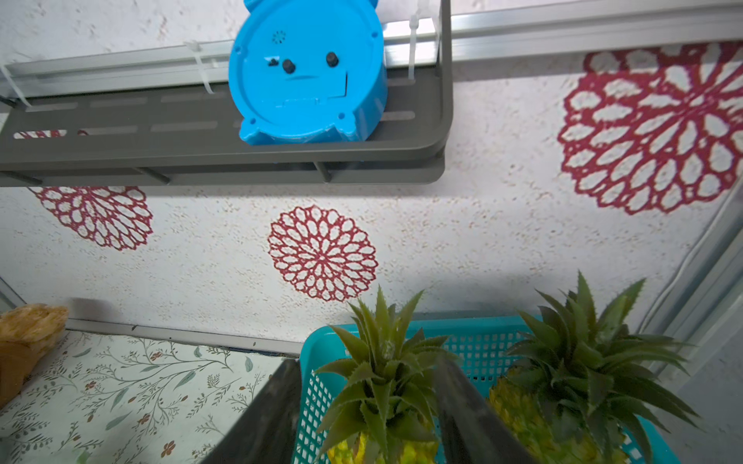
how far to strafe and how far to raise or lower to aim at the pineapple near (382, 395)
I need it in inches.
right 0.3, then down 3.3
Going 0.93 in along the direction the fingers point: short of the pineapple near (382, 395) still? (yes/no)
yes
